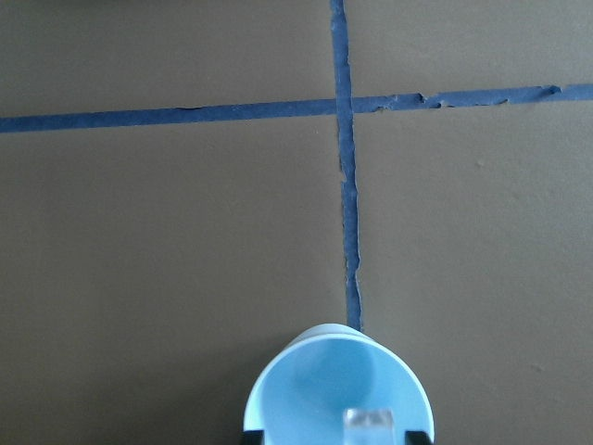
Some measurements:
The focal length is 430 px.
1. Roughly how far is the surface at x=243, y=124 from the surface at x=456, y=375 in the actual scene? Reply in plain English.
The distance separating the surface at x=243, y=124 and the surface at x=456, y=375 is roughly 7.9 in.
2. How far away from the viewer does the surface at x=290, y=291 sit? Reply in plain English.
The depth of the surface at x=290, y=291 is 10.3 in.
3. Tell me the distance between the camera and the surface at x=202, y=387. Reply in plain English.
The camera sees the surface at x=202, y=387 at a depth of 10.2 in.
4. Depth estimate for the surface at x=346, y=355, please. Reply in plain English.
The surface at x=346, y=355 sits 9.8 in from the camera.
5. distance from camera to the surface at x=456, y=375? Reply in plain English.
Along the camera's viewing axis, the surface at x=456, y=375 is 10.0 in out.
6. Work out how far the surface at x=243, y=124 is from the camera's viewpoint. Reply in plain English.
The surface at x=243, y=124 is at a depth of 10.5 in.
7. dist the surface at x=370, y=210 to the surface at x=346, y=355? Reply in plain English.
Going straight from the surface at x=370, y=210 to the surface at x=346, y=355 covers 3.4 in.
